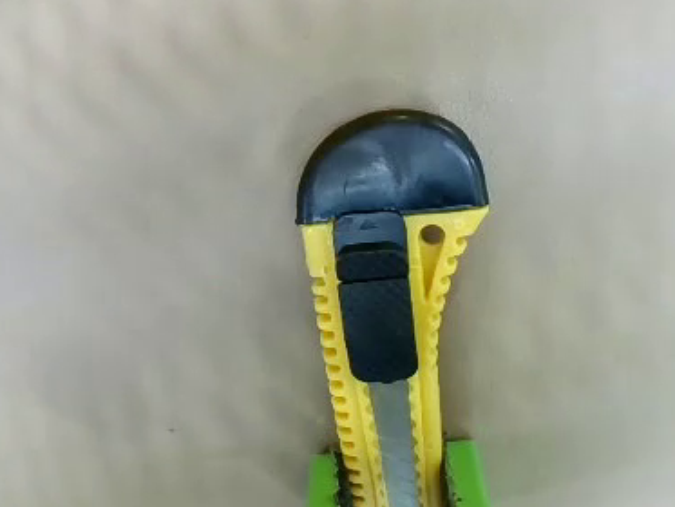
i need the depth for the yellow-and-black utility knife located at x=388, y=402
=> about 12.7 centimeters
Guess how far point x=505, y=229 is from the lens.
=> about 13.5 centimeters
How far from the camera would you say point x=402, y=411 is?
=> about 12.7 centimeters
Estimate how far from the lens point x=431, y=366 is.
=> about 12.6 centimeters
From this vantage point, how far off is point x=187, y=223?
=> about 13.8 centimeters
Tell me the distance from the viewpoint to point x=446, y=42.
=> about 12.4 centimeters
What's the camera's distance to point x=440, y=234?
=> about 12.0 centimeters
Estimate the true distance between the yellow-and-black utility knife located at x=388, y=402 and point x=446, y=42.
=> about 7.2 centimeters
